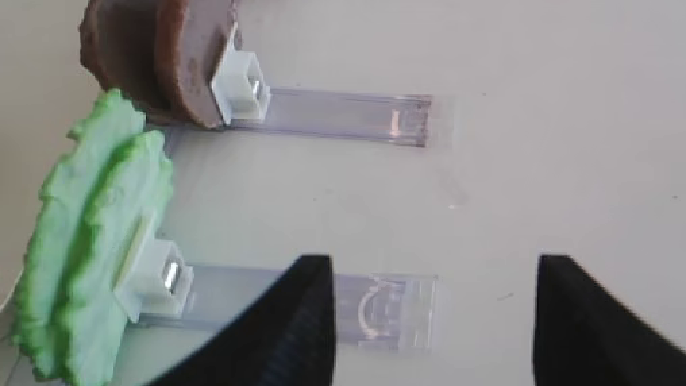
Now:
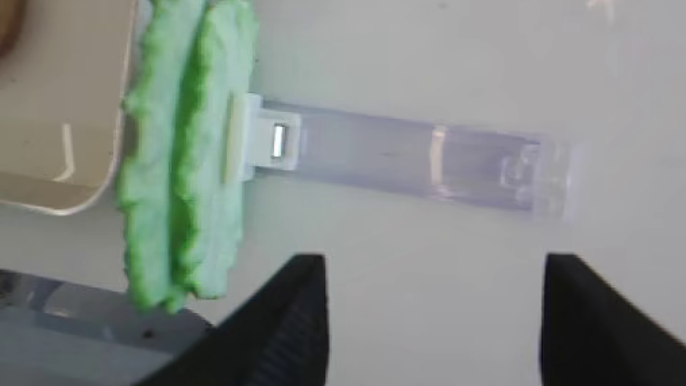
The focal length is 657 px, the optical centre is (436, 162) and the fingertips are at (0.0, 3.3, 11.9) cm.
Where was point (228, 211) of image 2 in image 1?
[111, 331]
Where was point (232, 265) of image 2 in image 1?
[107, 383]
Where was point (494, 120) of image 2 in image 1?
[367, 267]
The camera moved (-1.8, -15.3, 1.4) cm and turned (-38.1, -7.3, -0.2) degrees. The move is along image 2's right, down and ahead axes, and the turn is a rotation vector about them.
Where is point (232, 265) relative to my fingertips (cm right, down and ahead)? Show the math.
In image 1: (107, 383)
Lens distortion: small
Without the rotation = (107, 383) rotated by (38.1, 7.3, 0.2) degrees = (206, -72)
Parallax in y = -72 - 265 = -337 px
Pixels from centre = -72 - 162 = -234 px
Depth = (focal length * move down - pixels from centre * move ahead) / parallax = (657 * (-15.3) - (-234) * 1.4) / (-337) = (-10052.1 - (-327.6)) / (-337) = -9724.5 / (-337) = 28.9 cm
Right of the camera = (x - centre x) * depth / focal length = (232 - 436) * 28.9 / 657 = -9.0 cm
Down from the camera = (y - centre y) * depth / focal length = (265 - 162) * 28.9 / 657 = 4.5 cm
From the fingertips = (right, down, depth) - fingertips = (-9.0, 4.5, 28.9) - (0.0, 3.3, 11.9) = (-9.0, 1.2, 17.0) cm
Between the fingers? no
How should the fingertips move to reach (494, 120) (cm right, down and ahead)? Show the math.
In image 1: (367, 267)
Lens distortion: small
Without the rotation = (367, 267) rotated by (38.1, 7.3, 0.2) degrees = (451, -203)
Parallax in y = -203 - 120 = -323 px
Pixels from centre = -203 - 162 = -365 px
Depth = (focal length * move down - pixels from centre * move ahead) / parallax = (657 * (-15.3) - (-365) * 1.4) / (-323) = (-10052.1 - (-511)) / (-323) = -9541.1 / (-323) = 29.5 cm
Right of the camera = (x - centre x) * depth / focal length = (494 - 436) * 29.5 / 657 = 2.6 cm
Down from the camera = (y - centre y) * depth / focal length = (120 - 162) * 29.5 / 657 = -1.9 cm
From the fingertips = (right, down, depth) - fingertips = (2.6, -1.9, 29.5) - (0.0, 3.3, 11.9) = (2.6, -5.2, 17.6) cm
Between the fingers? no
